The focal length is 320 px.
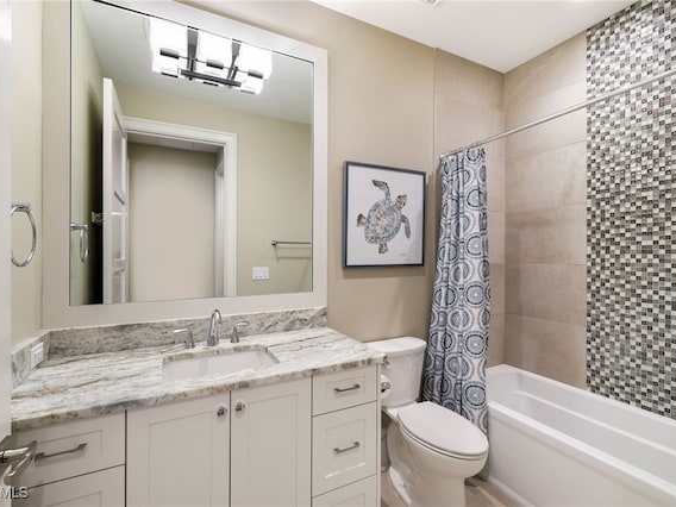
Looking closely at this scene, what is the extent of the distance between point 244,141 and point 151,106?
16.9 inches

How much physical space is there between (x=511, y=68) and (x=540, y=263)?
58.6 inches

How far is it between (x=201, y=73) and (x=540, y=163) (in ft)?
7.35

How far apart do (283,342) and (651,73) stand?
95.7 inches

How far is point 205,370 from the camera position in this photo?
1.36m

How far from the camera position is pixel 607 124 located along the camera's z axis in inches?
77.5

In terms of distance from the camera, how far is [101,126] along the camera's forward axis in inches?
51.8

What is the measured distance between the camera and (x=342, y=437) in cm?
128

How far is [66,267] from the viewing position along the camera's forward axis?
1247 mm

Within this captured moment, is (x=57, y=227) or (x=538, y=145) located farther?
(x=538, y=145)

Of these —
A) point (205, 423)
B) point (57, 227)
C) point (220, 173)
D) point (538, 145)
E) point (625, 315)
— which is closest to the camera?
point (205, 423)

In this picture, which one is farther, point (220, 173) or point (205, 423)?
point (220, 173)

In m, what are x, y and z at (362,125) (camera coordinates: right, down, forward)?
(0.14, -0.76, 1.91)

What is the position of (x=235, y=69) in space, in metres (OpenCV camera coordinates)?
(-0.53, -0.94, 1.62)

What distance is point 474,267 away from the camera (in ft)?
6.20

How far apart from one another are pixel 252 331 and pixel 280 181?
0.80m

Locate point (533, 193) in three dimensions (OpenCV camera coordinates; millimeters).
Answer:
(1401, -432, 2350)

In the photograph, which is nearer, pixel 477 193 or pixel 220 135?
pixel 220 135

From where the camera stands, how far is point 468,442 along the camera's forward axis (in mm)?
1481

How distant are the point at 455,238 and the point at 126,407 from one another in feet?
5.96

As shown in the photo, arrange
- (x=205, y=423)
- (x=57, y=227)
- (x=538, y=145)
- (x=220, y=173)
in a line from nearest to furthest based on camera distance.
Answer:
1. (x=205, y=423)
2. (x=57, y=227)
3. (x=220, y=173)
4. (x=538, y=145)

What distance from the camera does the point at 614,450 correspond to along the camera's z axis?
181cm

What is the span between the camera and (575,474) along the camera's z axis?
151 cm
